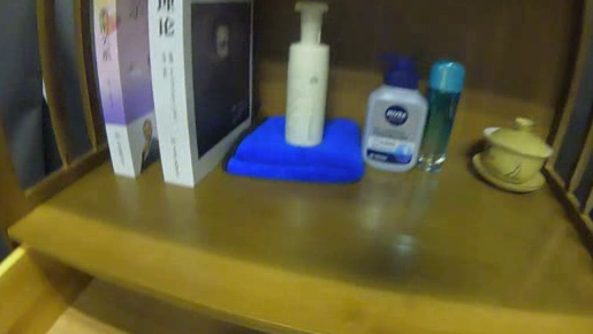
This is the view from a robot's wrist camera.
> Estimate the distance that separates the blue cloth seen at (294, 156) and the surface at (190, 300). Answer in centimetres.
It's about 20.1 centimetres.
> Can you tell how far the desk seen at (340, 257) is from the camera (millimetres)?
The camera is 265 millimetres from the desk seen at (340, 257).
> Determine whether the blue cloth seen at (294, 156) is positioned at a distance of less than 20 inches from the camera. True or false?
True
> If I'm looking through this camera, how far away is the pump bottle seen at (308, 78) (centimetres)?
That's 38.6 centimetres.
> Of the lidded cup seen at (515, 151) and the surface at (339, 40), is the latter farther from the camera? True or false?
True
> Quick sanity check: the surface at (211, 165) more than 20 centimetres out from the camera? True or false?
True
